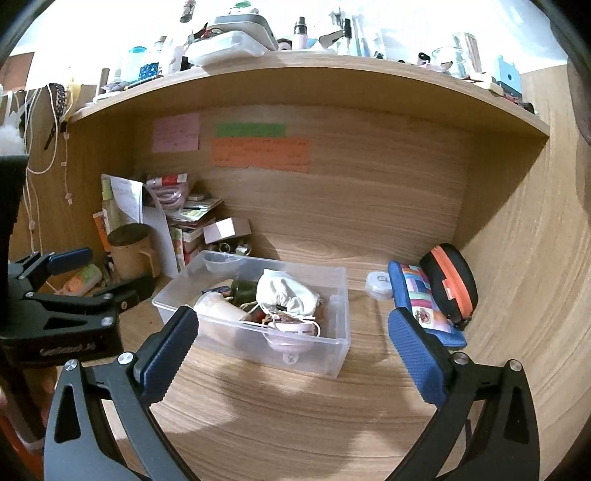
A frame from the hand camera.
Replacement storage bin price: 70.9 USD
Operator: Work out how far the brown mug seen at (129, 252) is from the black-and-orange zip case seen at (451, 281). Answer in inches.
Robot: 21.2 inches or so.
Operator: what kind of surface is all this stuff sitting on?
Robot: wood-grain desk with a shelf above
Operator: Of the point seen at (284, 291) and the small white round case seen at (379, 283), is the latter farther from the camera?
Robot: Yes
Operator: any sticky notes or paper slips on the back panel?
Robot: yes, there are
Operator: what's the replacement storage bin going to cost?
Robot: The replacement storage bin costs 70.9 USD.
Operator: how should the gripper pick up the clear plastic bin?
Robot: Grip it by the rim and keep it level so the loose items inside don't spill.
